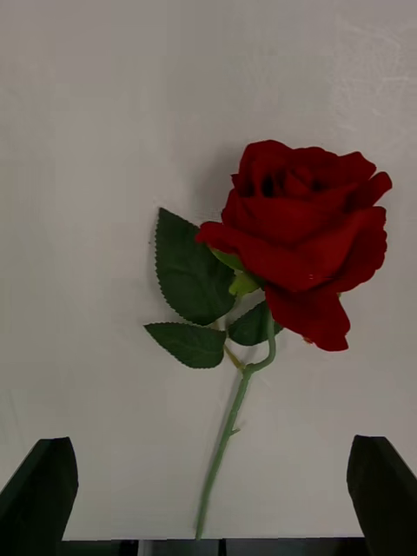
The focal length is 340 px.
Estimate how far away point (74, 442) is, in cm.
26.7
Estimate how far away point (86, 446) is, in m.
0.27
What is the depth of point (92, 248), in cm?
20.5
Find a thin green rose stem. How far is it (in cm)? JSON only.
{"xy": [229, 429], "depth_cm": 26.1}
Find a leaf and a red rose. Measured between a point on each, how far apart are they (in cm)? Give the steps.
Leaf: pixel (187, 344), depth ≈ 21.3 cm
Red rose: pixel (308, 228), depth ≈ 15.0 cm
Gap in the image plane ≈ 8.4 cm
Depth gap = 21.3 − 15.0 = 6.3 cm
Total distance = √(gap in the image plane² + depth gap²) = √(8.4² + 6.3²) = 10.5 cm
